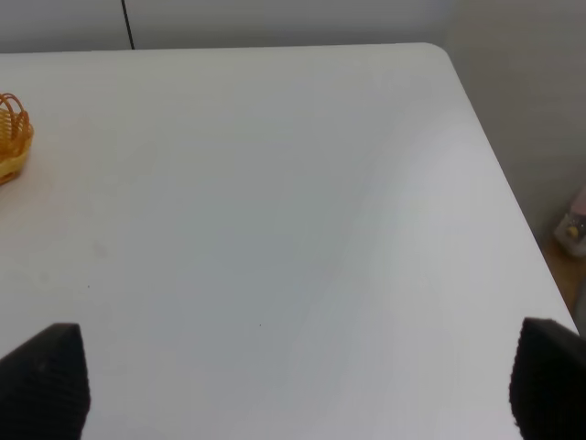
Which of these is closer to the viewer: the point at 112,260 or the point at 68,18?
A. the point at 68,18 B. the point at 112,260
Answer: B
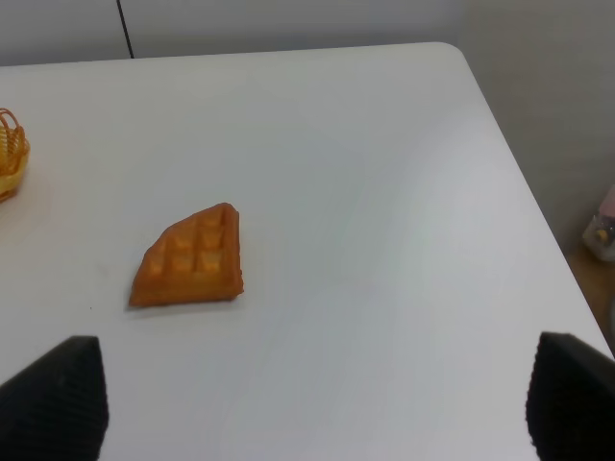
Which of these is closer to the viewer: the point at 408,128 or the point at 417,376?
A. the point at 417,376 B. the point at 408,128
Answer: A
